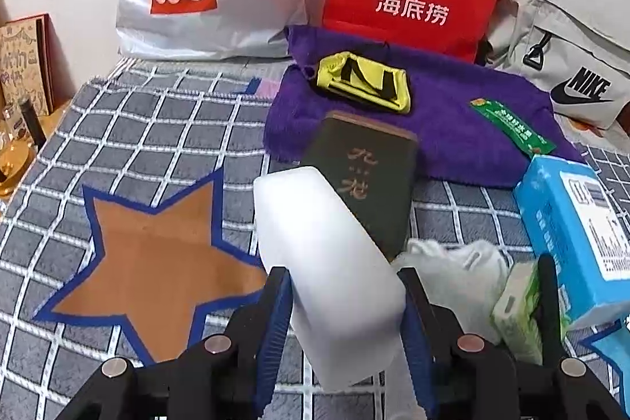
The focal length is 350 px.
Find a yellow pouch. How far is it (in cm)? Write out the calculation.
Pixel: (343, 74)
Opposite edges: (318, 65), (410, 94)
Span in the image = √((410 - 318)² + (94 - 65)²) = 96 px
Real span ≈ 10.3 cm
Distance = focal length × real span / span in the image = 350 × 10.3 / 96 = 37.6 cm
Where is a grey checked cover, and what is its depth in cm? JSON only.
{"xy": [130, 138], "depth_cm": 29.7}
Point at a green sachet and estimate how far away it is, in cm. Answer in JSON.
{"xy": [495, 112], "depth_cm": 42.1}
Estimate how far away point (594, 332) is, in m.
0.239
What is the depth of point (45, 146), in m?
0.254
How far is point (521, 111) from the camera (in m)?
0.433
